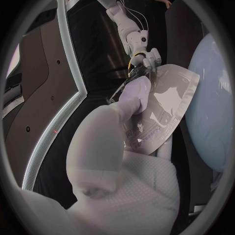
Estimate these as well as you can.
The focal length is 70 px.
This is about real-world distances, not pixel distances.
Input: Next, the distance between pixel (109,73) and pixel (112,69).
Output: Roughly 9 cm.
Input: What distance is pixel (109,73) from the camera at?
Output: That's 121 cm.
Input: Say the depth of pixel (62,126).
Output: 105 cm.
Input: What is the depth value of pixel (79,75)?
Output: Roughly 131 cm.
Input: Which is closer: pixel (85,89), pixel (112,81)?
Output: Pixel (112,81) is closer to the camera.
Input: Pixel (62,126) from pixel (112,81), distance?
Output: Approximately 127 cm.
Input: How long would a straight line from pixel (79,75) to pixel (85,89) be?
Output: That's roughly 34 cm.
